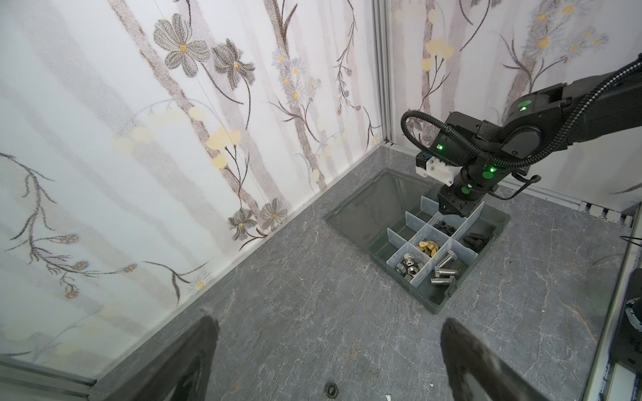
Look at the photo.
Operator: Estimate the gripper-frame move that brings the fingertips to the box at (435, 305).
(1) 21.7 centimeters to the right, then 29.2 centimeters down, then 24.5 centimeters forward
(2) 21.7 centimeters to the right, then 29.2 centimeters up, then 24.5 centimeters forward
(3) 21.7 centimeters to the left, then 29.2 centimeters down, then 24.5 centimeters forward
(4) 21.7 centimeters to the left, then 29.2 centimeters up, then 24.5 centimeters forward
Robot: 1
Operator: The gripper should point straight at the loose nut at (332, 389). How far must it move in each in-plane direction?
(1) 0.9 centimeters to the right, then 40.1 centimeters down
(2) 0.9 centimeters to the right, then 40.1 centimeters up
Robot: 1
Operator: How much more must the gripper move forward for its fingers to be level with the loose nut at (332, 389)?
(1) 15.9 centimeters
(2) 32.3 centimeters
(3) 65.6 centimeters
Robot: 1
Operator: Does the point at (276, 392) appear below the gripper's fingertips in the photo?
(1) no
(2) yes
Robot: 2
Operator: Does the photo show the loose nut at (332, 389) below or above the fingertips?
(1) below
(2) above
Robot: 1
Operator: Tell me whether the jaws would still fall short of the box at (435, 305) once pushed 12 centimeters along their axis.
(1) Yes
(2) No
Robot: 1
